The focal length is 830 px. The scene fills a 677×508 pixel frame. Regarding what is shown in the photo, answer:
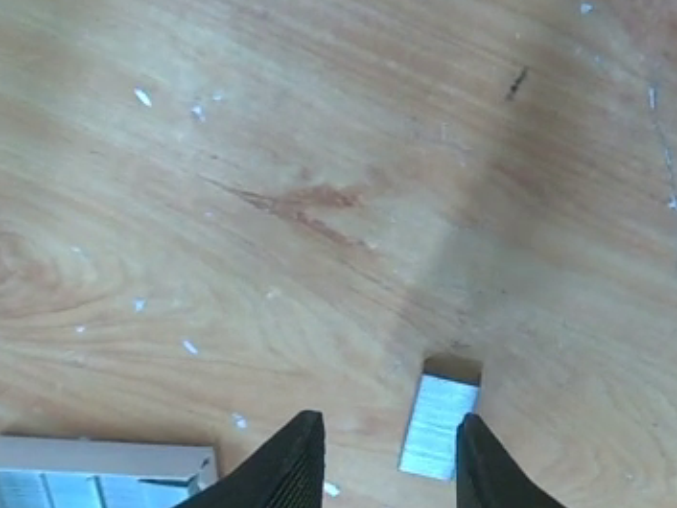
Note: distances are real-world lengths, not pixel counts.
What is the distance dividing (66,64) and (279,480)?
9.7 cm

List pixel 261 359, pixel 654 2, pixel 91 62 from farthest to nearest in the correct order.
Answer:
1. pixel 261 359
2. pixel 91 62
3. pixel 654 2

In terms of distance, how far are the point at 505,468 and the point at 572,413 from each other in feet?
0.23

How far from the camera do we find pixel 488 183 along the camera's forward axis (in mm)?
156

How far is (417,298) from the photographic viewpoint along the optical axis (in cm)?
16.9

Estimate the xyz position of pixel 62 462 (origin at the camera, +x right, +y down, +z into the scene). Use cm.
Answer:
(-6.3, 4.9, 19.4)

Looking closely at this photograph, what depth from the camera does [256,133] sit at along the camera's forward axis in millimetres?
161

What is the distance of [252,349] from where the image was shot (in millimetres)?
182

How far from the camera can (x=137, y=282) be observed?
0.592 feet

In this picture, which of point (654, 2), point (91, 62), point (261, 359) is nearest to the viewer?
point (654, 2)

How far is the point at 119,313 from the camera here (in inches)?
7.26

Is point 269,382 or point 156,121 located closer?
point 156,121

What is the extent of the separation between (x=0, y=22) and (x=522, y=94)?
0.10 metres

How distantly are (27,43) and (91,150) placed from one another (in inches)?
0.87

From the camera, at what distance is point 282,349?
181 mm

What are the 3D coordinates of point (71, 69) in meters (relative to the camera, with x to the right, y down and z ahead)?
(-0.050, -0.034, 0.164)

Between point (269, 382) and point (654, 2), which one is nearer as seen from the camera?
point (654, 2)

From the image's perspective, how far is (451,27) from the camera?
14.7cm

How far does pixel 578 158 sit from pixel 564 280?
2.5 centimetres

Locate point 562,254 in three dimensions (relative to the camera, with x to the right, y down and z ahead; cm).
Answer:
(4.4, 0.0, 15.9)

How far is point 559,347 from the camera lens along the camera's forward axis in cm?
16.8

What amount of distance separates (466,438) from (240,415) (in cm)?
7.8

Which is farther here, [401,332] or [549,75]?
[401,332]
